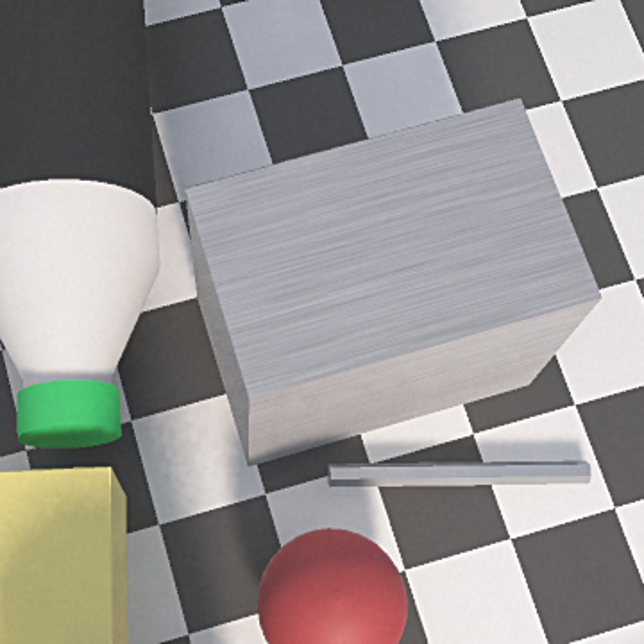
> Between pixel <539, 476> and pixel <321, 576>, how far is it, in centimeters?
8.6 cm
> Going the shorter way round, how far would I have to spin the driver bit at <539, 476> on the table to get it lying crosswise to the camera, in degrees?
2 deg
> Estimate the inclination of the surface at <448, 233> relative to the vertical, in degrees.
90 deg
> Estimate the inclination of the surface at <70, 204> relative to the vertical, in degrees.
78 deg
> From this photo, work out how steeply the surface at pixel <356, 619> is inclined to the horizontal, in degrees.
22 deg
